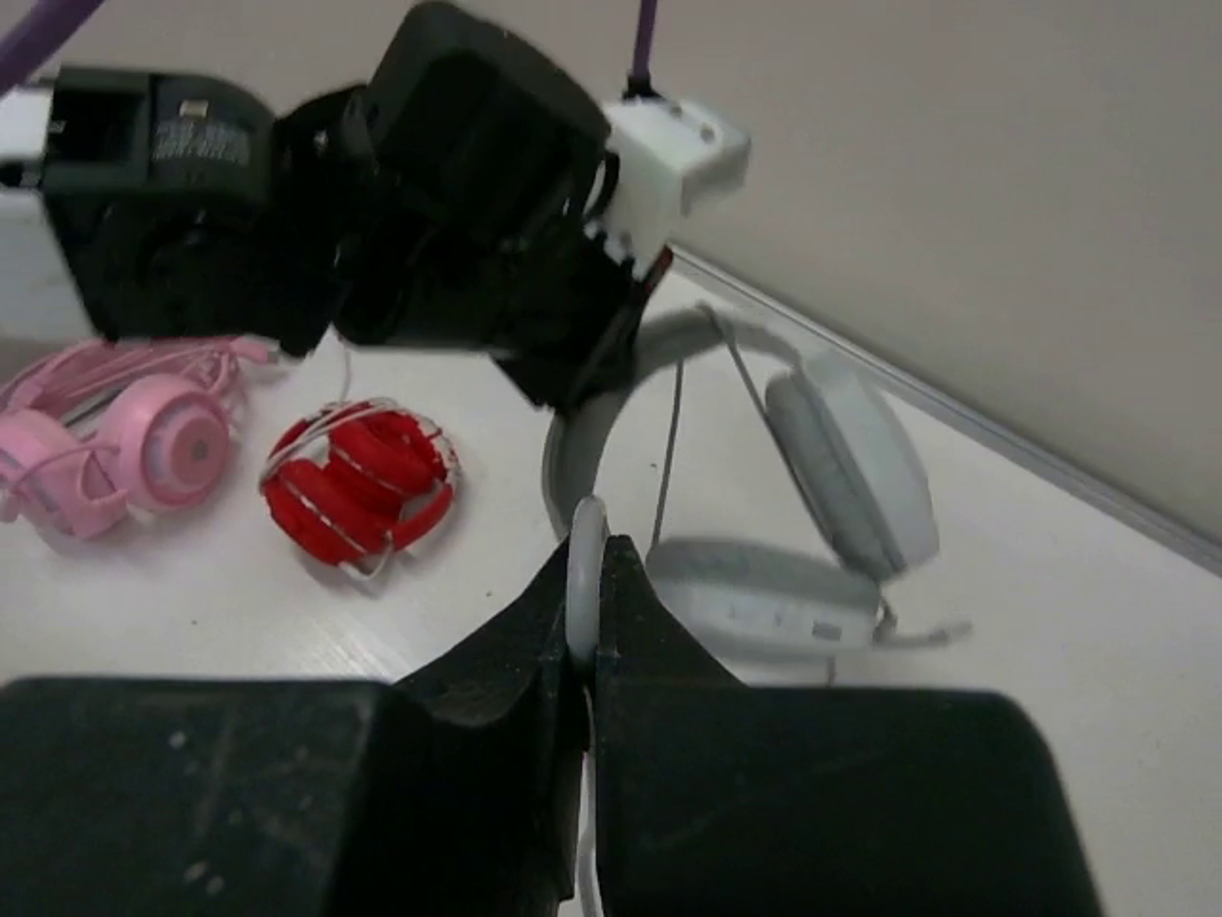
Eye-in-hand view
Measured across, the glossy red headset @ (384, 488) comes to 0.144 m.
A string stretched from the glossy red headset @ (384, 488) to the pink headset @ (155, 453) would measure 0.166 m.
